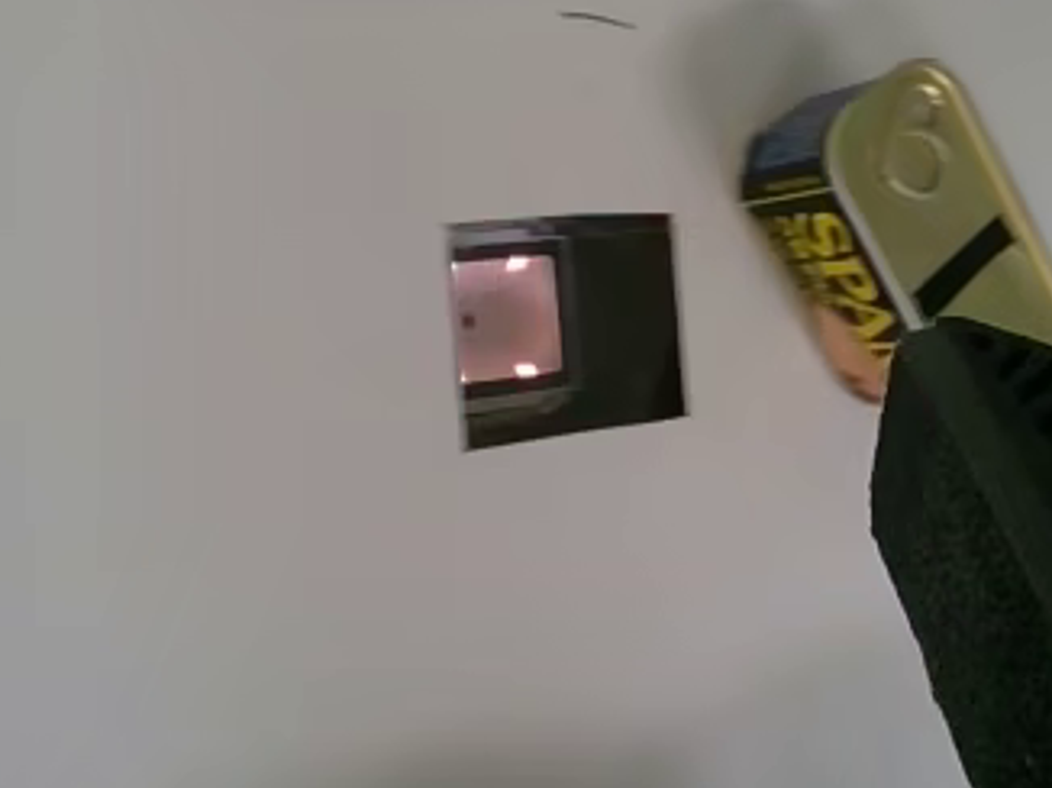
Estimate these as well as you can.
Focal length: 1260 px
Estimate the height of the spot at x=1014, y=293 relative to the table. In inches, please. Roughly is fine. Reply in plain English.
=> It's 2 in up.
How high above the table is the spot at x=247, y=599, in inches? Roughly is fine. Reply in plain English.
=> It's 0 in up.
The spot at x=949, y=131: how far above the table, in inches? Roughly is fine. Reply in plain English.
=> Its height is 2 in.
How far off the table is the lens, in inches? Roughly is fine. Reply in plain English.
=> It's 12 in up.
